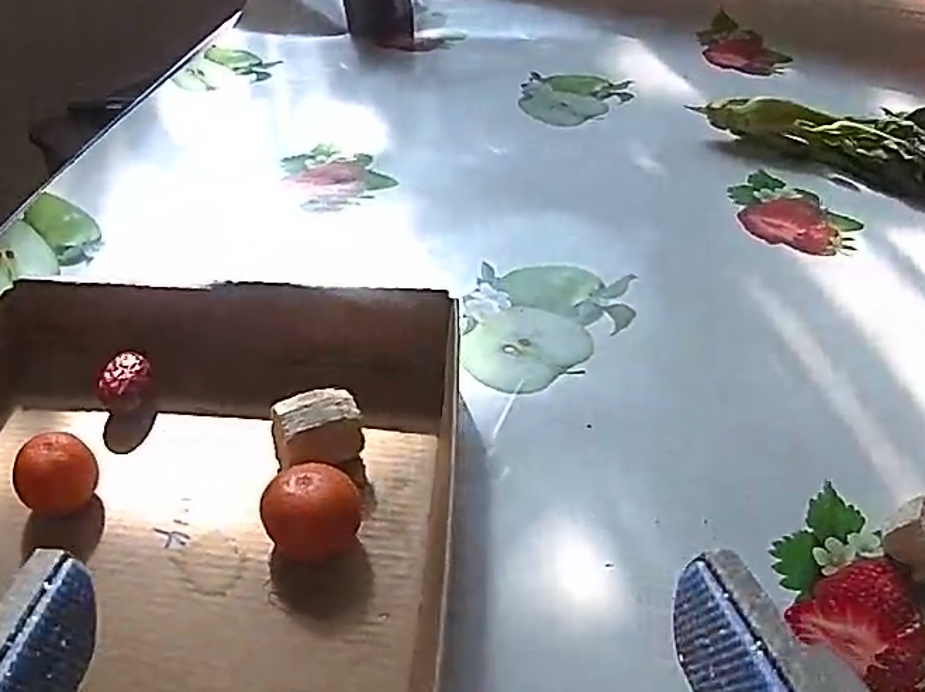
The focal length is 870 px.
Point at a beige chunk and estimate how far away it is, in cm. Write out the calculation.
Pixel: (316, 426)
Endpoints: (273, 429), (361, 424)
Span in pixels = sqrt((361 - 273)^2 + (429 - 424)^2) = 88 px
Physical span ≈ 3.2 cm
Depth = focal length * physical span / span in pixels = 870 * 3.2 / 88 = 31.6 cm
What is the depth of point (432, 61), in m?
0.64
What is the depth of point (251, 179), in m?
0.51
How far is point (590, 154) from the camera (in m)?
0.51
